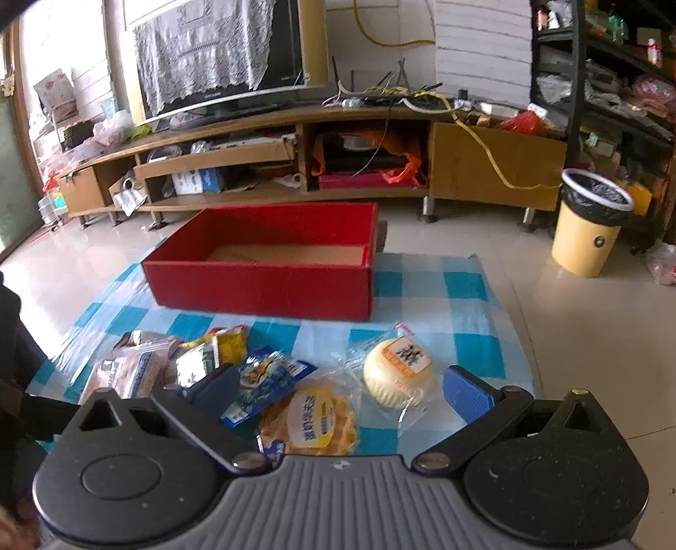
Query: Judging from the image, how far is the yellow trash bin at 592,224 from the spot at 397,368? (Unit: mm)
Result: roughly 822 mm
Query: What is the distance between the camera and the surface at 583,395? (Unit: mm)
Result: roughly 71 mm
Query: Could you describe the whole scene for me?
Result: A gripper reaches toward a table with a blue and white checked cover, where several wrapped snacks lie in front of an open red box. Behind it is a living room with a long wooden stand holding a television partly draped with a lacy cloth. A trash bin and a cluttered dark shelf stand on the right.
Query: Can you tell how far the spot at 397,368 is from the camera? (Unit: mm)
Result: roughly 241 mm
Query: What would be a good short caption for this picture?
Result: Gripper over snacks and a red box
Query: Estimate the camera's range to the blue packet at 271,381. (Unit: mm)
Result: roughly 247 mm
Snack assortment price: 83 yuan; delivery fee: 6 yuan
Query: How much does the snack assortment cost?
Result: 83 yuan
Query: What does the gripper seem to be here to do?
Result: It looks set to pick up the packaged snacks, perhaps to put them in the open box.
